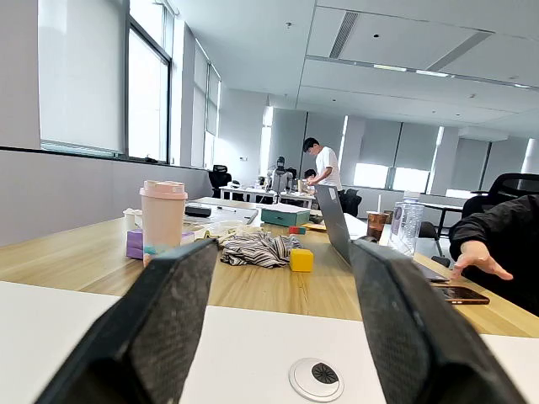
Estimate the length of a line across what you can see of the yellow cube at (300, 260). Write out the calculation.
True span ≈ 5.1 cm
Opposite edges: (290, 260), (312, 260)
Span in pixels = 312 − 290 = 22 px
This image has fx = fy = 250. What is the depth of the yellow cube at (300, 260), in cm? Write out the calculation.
Distance from the camera = focal length × true span / span in pixels = 250 × 5.1 / 22 = 58.0 cm
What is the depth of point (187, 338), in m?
0.07
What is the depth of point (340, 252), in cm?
73.5
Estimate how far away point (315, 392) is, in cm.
25.3
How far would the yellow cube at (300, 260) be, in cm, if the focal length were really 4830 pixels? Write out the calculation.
Distance from the camera = focal length × true span / span in pixels = 4830 × 5.1 / 22 = 1119.7 cm
